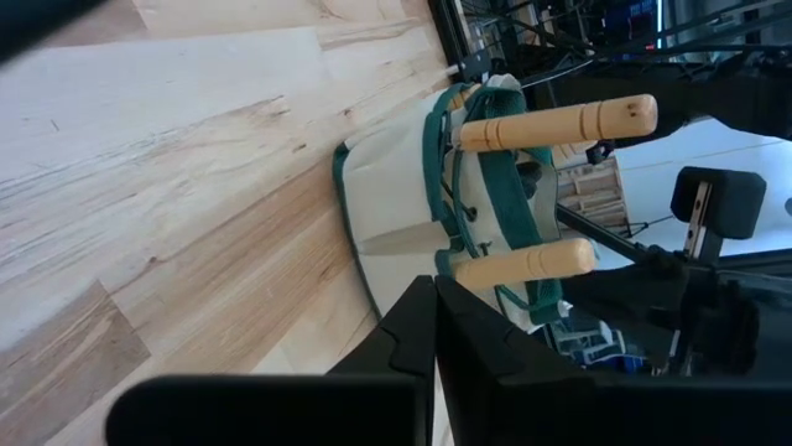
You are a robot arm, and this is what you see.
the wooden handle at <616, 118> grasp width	1.6 cm
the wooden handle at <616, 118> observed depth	17.7 cm
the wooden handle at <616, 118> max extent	9.8 cm
